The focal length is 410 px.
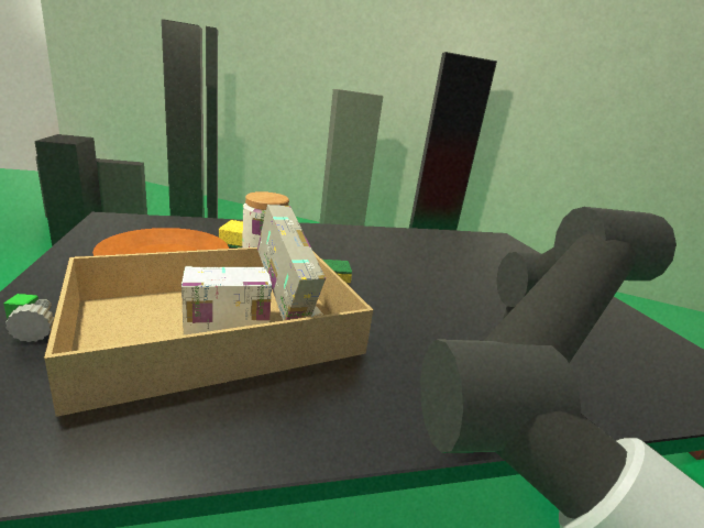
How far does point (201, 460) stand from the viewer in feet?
1.327

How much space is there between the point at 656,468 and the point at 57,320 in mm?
553

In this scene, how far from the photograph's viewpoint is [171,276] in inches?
26.98

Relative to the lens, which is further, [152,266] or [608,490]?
[152,266]

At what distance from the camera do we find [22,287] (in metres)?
0.654

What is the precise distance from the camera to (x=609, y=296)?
0.323 m

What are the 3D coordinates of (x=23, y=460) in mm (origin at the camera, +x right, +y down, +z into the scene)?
(-307, 184, 380)

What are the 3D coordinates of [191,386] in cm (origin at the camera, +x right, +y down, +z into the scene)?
(-19.4, 14.9, 49.3)

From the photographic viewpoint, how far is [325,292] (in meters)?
0.712

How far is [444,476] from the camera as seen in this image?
44.3 centimetres

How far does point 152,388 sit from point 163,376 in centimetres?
1.9

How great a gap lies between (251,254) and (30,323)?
329mm

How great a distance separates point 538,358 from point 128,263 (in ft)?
2.029

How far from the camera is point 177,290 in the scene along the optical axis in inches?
27.58

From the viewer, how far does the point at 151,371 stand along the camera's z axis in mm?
460

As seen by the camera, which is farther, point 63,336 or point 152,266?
point 152,266

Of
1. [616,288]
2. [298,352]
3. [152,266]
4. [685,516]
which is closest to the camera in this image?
[685,516]
